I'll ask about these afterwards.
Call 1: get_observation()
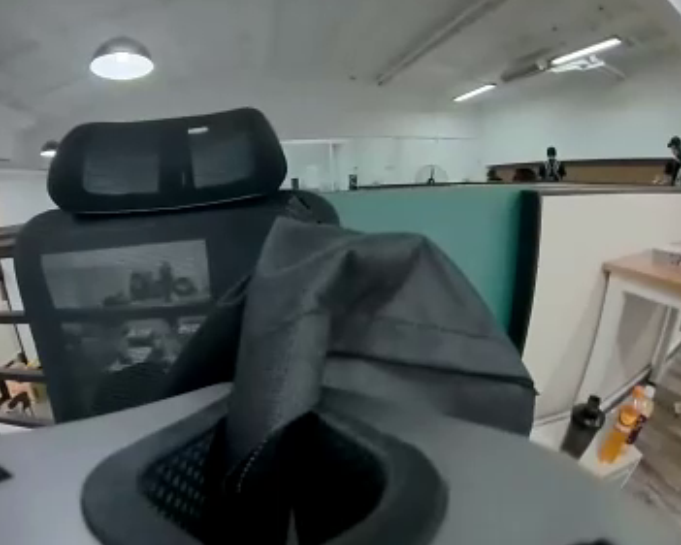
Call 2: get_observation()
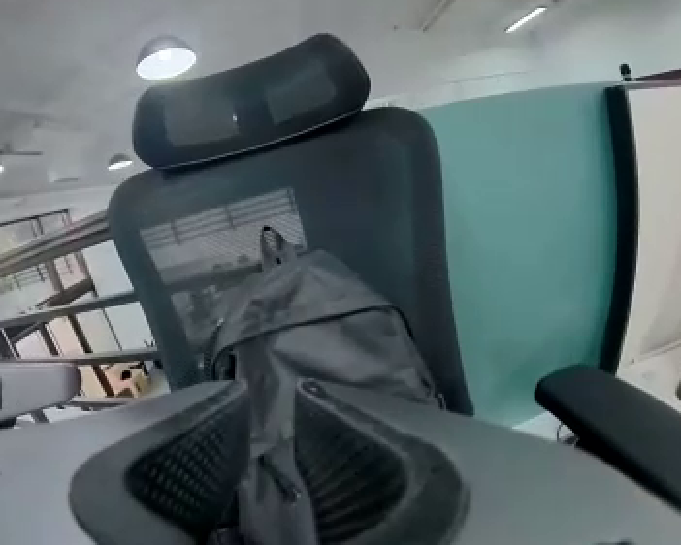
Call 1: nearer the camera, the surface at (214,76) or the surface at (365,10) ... the surface at (365,10)
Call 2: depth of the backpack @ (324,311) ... 0.31 meters
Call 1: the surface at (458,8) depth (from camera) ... 3.11 meters
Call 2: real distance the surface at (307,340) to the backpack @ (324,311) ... 0.04 meters
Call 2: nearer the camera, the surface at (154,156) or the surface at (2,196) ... the surface at (154,156)
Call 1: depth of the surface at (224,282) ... 0.41 meters
